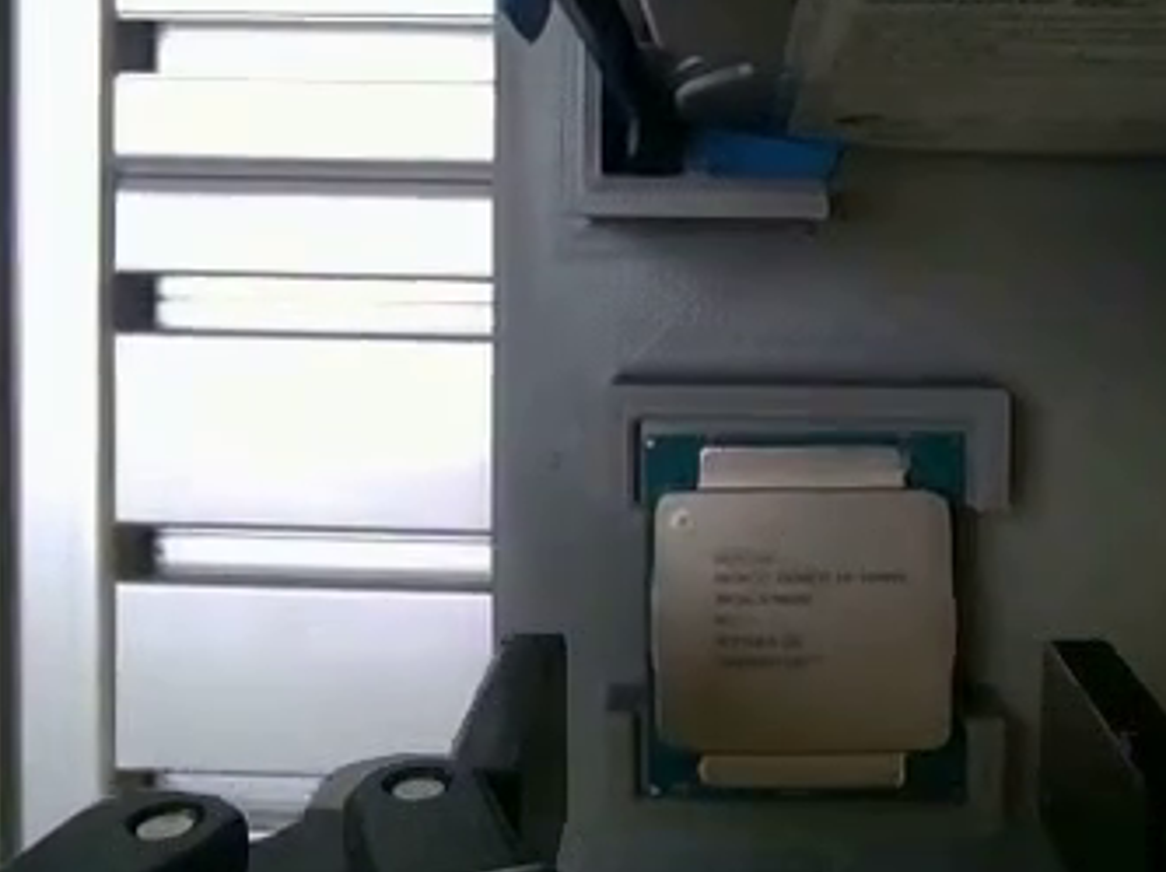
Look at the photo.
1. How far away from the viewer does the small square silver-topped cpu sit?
The small square silver-topped cpu lies at roughly 19.0 cm from the camera.
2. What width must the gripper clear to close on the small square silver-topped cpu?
From the image, the width of the small square silver-topped cpu is estimated at 4.2 cm.
